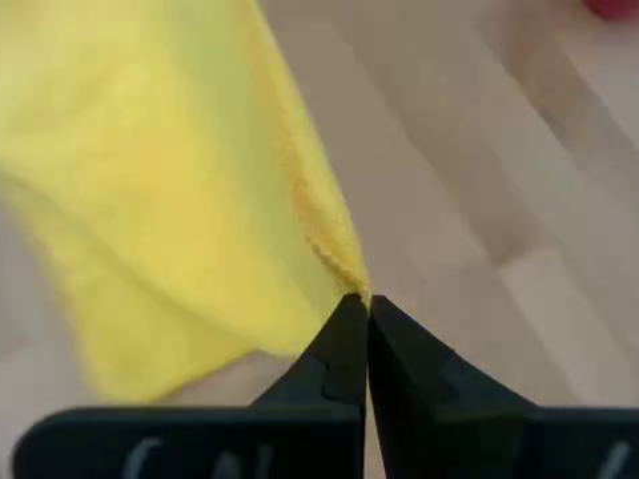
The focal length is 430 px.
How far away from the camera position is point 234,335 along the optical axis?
0.902 feet

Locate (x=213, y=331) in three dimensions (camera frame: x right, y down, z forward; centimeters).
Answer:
(-6.7, 5.9, 27.6)

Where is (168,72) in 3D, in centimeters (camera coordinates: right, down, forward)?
(-10.7, -11.8, 30.8)

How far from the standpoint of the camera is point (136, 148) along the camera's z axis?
11.81 inches

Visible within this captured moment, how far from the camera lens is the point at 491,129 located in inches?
12.05

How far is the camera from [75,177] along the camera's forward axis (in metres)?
0.30

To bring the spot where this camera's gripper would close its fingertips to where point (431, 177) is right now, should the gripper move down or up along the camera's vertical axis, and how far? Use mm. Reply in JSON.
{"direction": "up", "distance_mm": 62}

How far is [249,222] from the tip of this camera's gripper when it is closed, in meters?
0.19

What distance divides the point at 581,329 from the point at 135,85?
1.134 feet

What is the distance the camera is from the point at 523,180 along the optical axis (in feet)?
0.97

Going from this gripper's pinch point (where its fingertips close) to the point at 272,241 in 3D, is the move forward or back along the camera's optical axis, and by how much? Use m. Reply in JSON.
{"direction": "forward", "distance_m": 0.174}

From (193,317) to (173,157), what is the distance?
109mm

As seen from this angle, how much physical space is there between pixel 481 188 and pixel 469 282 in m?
0.07

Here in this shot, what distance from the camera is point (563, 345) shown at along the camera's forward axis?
0.893 feet

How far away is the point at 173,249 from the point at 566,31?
1.087 ft

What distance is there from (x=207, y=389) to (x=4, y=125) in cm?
23.1

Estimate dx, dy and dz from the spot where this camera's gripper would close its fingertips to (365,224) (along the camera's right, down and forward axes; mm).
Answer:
(17, -29, 183)

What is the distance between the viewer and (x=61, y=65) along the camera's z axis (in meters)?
0.31

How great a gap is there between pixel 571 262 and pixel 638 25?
0.20 meters

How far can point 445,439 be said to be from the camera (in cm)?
5.6

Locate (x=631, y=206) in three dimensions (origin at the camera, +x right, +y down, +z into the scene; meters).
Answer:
(0.217, -0.023, 0.292)

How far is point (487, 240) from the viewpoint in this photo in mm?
288
